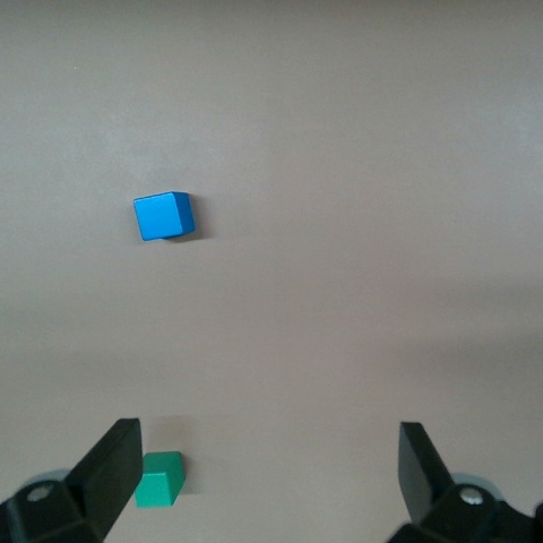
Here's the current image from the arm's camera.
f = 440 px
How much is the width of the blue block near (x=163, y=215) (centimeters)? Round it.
Close to 7 centimeters.
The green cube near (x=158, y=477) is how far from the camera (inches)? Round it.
The green cube near (x=158, y=477) sits about 22 inches away.
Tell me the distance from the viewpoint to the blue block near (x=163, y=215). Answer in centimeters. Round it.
Close to 50 centimeters.
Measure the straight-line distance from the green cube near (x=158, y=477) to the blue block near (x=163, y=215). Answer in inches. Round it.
Just about 13 inches.
